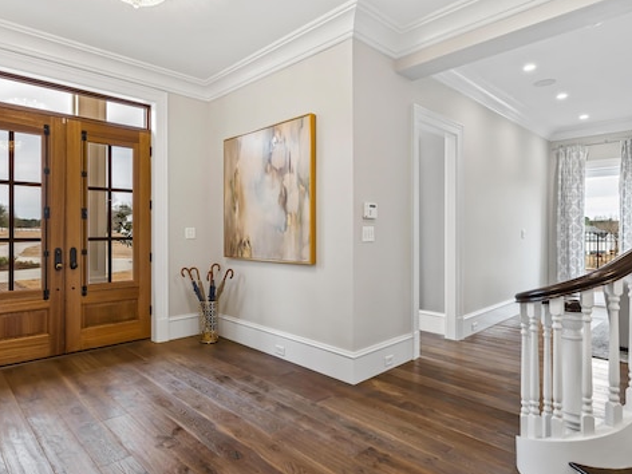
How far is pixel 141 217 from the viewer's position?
4052 mm

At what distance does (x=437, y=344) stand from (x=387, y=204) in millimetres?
1817

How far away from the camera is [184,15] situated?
3.00 meters

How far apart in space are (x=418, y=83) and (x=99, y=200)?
11.1ft

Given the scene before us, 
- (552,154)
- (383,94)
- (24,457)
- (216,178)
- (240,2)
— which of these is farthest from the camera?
(552,154)

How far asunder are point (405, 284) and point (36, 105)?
12.5ft

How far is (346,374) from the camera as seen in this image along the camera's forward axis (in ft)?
10.7

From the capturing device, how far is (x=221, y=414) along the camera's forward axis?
2.58 metres

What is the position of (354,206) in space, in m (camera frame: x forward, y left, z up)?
(3.22, -0.29, 0.24)

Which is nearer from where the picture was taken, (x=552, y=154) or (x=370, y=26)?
(x=370, y=26)

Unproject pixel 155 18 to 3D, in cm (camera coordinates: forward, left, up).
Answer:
(302, 130, 177)

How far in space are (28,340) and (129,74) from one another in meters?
2.77

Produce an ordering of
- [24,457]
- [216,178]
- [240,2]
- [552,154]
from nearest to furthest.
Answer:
[24,457] → [240,2] → [216,178] → [552,154]

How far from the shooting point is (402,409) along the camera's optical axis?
9.25 ft

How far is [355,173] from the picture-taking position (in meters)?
3.23

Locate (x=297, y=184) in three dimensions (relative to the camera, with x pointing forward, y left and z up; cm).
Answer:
(354, 18, 48)

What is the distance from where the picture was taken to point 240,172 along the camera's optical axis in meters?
4.10

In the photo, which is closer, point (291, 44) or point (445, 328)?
point (291, 44)

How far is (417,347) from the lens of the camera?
3938mm

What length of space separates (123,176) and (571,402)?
402 cm

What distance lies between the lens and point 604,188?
7118mm

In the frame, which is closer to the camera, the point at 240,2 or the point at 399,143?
the point at 240,2

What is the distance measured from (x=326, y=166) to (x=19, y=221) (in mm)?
2782
